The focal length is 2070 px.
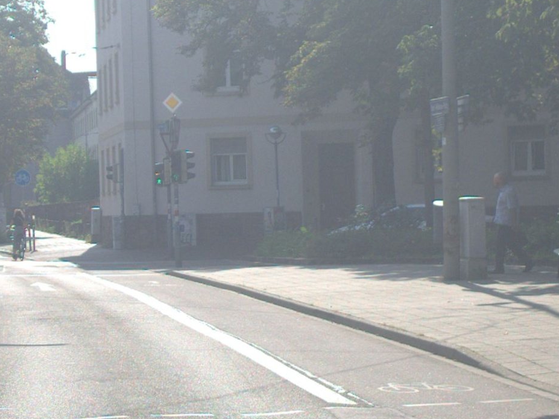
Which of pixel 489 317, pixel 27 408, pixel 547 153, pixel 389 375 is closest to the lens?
pixel 27 408

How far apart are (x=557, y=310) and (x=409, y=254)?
1747 cm

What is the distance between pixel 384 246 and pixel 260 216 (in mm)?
23475

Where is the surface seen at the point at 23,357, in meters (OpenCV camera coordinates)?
(-2.60, 1.49, 20.94)

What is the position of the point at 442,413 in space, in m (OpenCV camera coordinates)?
(1.22, 1.52, 15.55)

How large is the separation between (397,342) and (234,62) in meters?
37.9

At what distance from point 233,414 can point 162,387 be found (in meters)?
2.07

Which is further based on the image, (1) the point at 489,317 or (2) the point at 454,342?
(1) the point at 489,317

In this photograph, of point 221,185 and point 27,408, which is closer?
point 27,408

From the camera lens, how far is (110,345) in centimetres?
2252

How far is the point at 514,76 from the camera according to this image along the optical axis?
140 feet

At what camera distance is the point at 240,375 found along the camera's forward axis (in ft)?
62.5

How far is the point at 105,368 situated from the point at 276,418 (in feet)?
14.3

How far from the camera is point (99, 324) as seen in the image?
26.4m

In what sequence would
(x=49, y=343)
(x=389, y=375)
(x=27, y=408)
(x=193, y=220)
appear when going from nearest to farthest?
(x=27, y=408), (x=389, y=375), (x=49, y=343), (x=193, y=220)

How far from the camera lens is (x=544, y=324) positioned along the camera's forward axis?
76.2 feet

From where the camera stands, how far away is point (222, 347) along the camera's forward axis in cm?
2211

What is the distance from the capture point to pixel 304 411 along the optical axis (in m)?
15.6

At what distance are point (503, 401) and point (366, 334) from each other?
307 inches

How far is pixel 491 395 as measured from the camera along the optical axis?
56.0 feet

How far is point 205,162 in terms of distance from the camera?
54.1 metres

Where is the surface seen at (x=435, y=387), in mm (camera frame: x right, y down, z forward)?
(1322, 1512, 17667)

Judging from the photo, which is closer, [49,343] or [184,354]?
[184,354]
